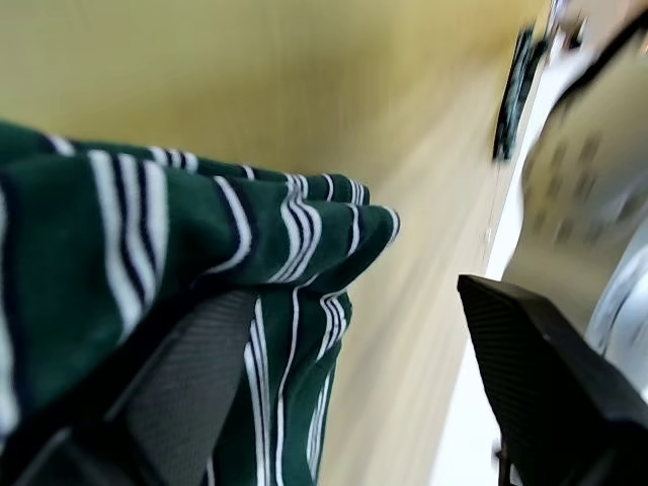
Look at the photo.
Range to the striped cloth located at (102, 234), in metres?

about 0.057 m

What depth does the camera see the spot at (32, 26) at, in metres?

about 0.064 m

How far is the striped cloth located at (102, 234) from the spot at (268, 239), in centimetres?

about 3.5 cm

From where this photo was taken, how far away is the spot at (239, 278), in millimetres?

about 80 mm

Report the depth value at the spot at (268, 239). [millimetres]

about 81 mm

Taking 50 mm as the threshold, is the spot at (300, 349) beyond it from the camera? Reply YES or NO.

YES

